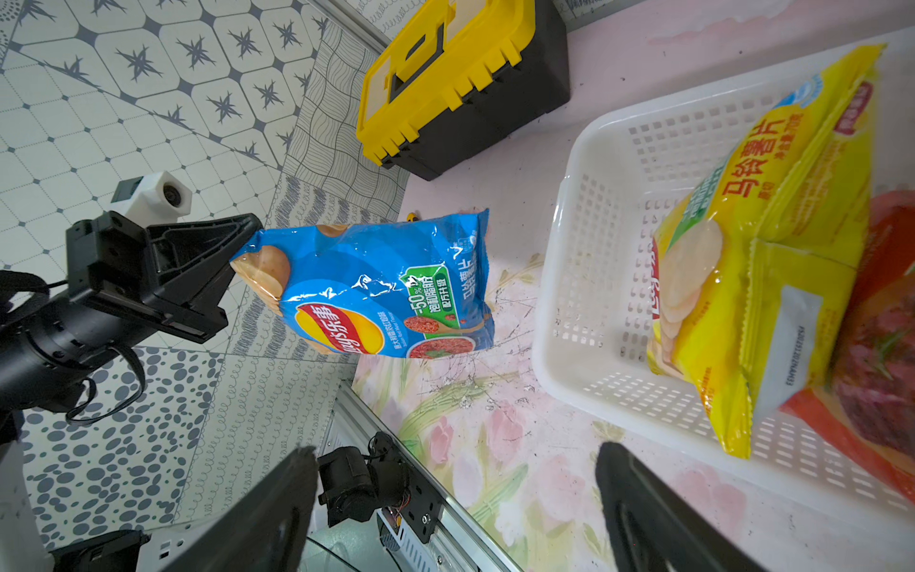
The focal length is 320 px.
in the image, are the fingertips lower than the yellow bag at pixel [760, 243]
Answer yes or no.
Yes.
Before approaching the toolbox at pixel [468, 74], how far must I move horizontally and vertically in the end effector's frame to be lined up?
Move the gripper 1.6 cm to the right and 12.5 cm up.
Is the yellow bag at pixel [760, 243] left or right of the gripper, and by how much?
Roughly 14.4 cm to the right.
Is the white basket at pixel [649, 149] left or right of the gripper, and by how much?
Roughly 19.8 cm to the right.
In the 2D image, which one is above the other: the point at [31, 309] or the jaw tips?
In the 2D image, the point at [31, 309] is above the jaw tips.
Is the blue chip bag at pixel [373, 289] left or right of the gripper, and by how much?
Roughly 6.0 cm to the left.
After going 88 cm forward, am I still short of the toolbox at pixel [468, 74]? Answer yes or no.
No
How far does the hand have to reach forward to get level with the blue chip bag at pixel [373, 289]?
14.3 cm in the pointing direction.
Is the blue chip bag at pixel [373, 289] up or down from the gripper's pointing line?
You'd move down.
